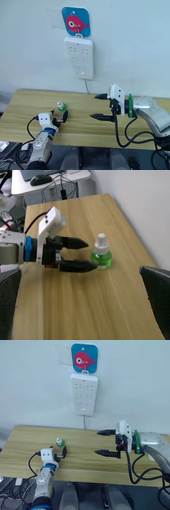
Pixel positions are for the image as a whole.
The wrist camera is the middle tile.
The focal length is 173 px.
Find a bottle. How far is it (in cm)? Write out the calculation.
Location: (101, 255)
Endpoints: (96, 240), (105, 269)
Size in the image = √((105 - 96)² + (269 - 240)²) = 30 px
True size ≈ 6.7 cm
Distance from the camera = focal length × true size / size in the image = 173 × 6.7 / 30 = 38.6 cm
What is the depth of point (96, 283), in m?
0.364
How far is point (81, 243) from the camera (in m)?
0.405
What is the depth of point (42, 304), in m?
0.348
